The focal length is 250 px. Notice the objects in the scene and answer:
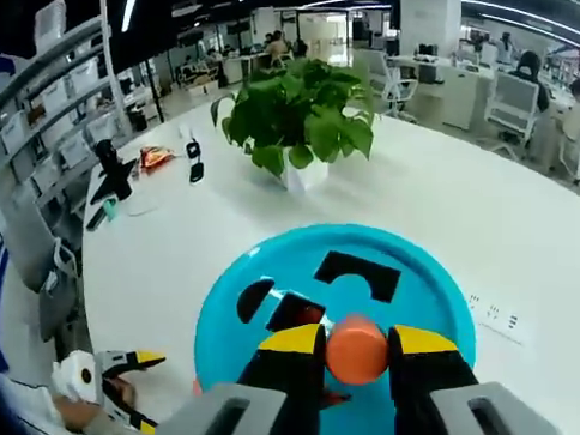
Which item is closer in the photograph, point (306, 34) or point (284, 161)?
point (284, 161)

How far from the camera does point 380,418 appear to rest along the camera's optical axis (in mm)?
108

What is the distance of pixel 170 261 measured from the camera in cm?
50.8

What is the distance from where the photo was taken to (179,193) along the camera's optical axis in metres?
0.706

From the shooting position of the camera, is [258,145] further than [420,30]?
No

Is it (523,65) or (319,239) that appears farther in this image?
(523,65)

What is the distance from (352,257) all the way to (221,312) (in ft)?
0.381

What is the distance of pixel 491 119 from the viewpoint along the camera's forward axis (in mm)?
1741

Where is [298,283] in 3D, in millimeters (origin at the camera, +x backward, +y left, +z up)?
(-194, -6, -52)

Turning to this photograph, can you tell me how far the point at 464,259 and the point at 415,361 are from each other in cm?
40.7

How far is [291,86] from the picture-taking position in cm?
41.9

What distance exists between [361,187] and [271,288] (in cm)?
44.5

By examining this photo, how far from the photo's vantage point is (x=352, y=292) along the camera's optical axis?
7.02 inches

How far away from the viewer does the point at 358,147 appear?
0.452m

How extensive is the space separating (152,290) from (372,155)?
660 mm

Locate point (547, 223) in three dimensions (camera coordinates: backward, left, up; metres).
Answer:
(-0.364, -0.600, -0.018)

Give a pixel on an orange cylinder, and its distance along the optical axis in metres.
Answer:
(357, 350), 0.095 metres

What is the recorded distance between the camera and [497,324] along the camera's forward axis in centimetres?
26.8
